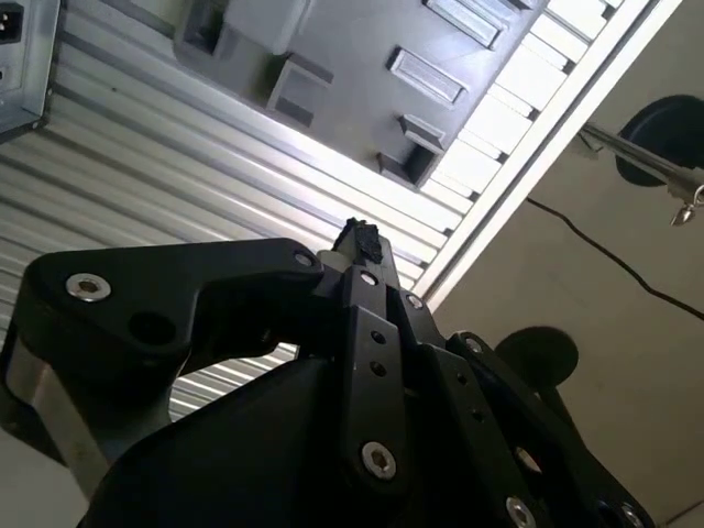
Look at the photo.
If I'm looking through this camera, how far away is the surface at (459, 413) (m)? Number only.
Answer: 0.08
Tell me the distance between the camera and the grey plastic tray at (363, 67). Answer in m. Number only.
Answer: 0.31
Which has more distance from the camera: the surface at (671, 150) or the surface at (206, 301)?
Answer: surface at (671, 150)
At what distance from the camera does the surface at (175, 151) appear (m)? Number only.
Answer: 0.35
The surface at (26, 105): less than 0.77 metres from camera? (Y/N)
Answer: Y
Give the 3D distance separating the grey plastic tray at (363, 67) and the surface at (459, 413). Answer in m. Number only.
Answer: 0.29
